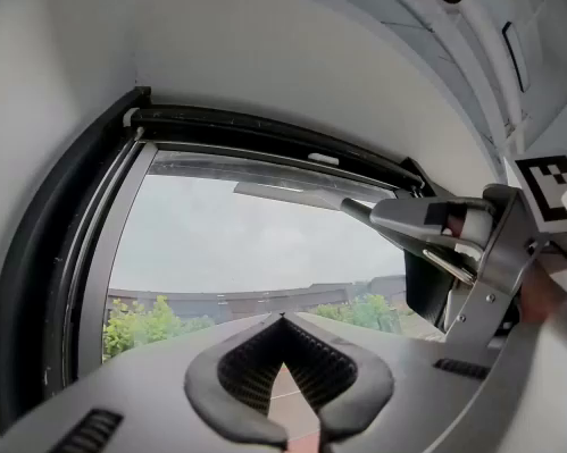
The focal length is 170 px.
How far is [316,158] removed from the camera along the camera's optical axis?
0.355 m

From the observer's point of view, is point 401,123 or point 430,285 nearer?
point 430,285

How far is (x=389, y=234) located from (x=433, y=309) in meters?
0.082

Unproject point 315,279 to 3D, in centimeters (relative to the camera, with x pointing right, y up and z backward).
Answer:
(6.4, -10.7, -33.1)

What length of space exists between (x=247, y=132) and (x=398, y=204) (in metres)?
0.284

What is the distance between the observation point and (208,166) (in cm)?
36.4

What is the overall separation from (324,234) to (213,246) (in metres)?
0.242

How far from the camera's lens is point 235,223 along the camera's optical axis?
33.1cm

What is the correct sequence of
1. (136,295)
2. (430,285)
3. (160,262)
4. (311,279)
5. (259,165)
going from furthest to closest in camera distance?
(259,165) → (311,279) → (160,262) → (136,295) → (430,285)

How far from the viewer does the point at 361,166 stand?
40.3 cm

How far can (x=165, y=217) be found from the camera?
0.283 m

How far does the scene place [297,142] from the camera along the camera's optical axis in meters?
0.333

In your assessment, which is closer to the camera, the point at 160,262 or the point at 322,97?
the point at 160,262

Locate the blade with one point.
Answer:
(298, 193)

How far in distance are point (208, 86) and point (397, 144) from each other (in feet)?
1.973

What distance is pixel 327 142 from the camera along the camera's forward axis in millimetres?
363

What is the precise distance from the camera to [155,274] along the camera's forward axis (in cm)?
23.5

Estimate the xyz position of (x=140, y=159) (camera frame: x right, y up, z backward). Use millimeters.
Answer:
(-265, 126, -252)
